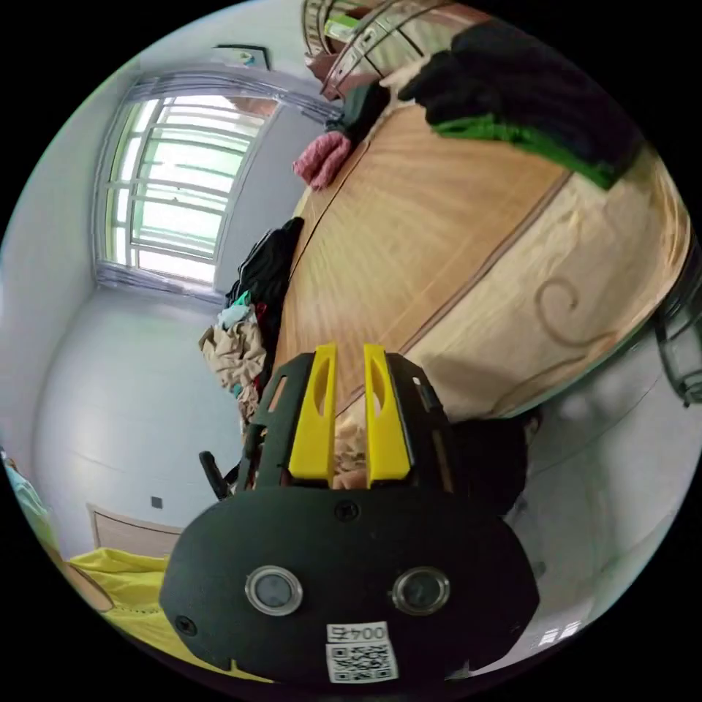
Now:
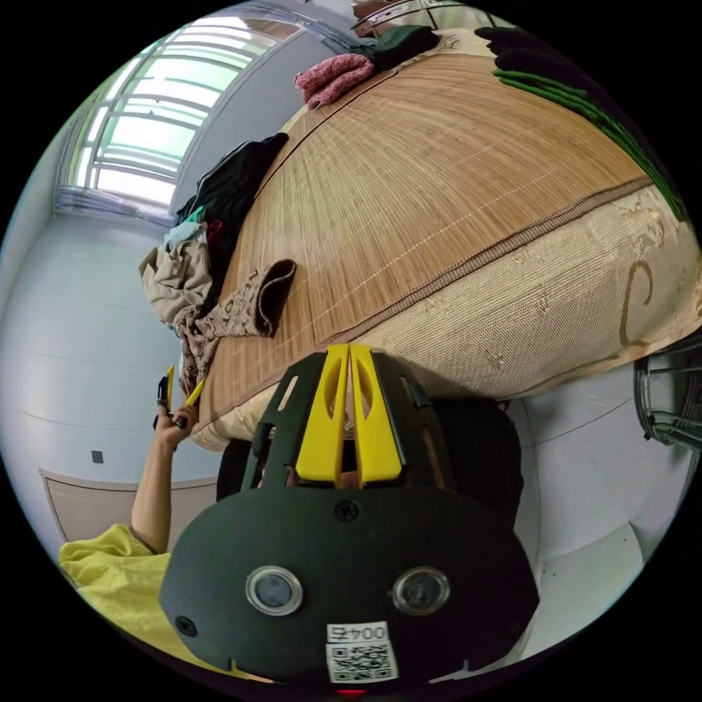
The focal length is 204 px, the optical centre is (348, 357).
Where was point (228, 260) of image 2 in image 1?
[277, 335]
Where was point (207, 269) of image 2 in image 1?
[260, 343]
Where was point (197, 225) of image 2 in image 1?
[247, 308]
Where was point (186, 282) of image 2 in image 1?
[244, 355]
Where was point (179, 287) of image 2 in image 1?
[240, 359]
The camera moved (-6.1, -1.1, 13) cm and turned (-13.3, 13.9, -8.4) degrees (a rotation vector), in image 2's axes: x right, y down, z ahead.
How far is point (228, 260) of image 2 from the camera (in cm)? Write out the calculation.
Match in image 1: (277, 335)
Lens distortion: too large to triangulate
Depth by eye ≈ 60.6 cm
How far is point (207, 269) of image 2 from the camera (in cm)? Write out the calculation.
Match in image 1: (260, 343)
Lens distortion: too large to triangulate
Depth by eye ≈ 56.8 cm
